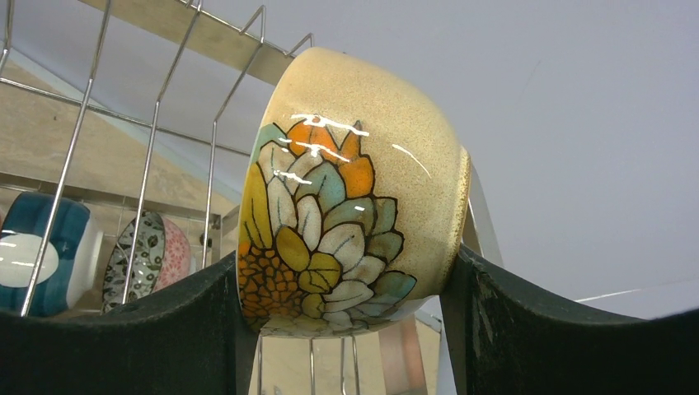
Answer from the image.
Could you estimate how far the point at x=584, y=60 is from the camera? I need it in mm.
344 mm.
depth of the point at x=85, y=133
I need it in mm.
466 mm.
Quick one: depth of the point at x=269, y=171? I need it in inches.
3.6 in.
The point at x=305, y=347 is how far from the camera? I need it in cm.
55.6 cm.
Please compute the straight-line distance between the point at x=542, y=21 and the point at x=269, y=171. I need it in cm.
34.5 cm.
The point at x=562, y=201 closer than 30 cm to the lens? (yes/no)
No.
